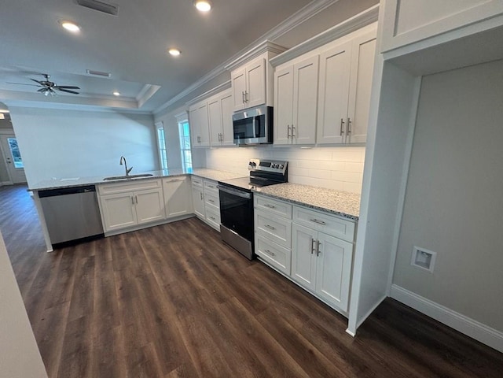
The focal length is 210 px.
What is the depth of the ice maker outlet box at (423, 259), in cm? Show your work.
Edges: (412, 256), (434, 262)
Real size: about 20.0 cm
Size in pixels = sqrt((434 - 412)^2 + (262 - 256)^2) = 23 px
Distance from the camera = focal length * real size / size in pixels = 210 * 20.0 / 23 = 182.6 cm
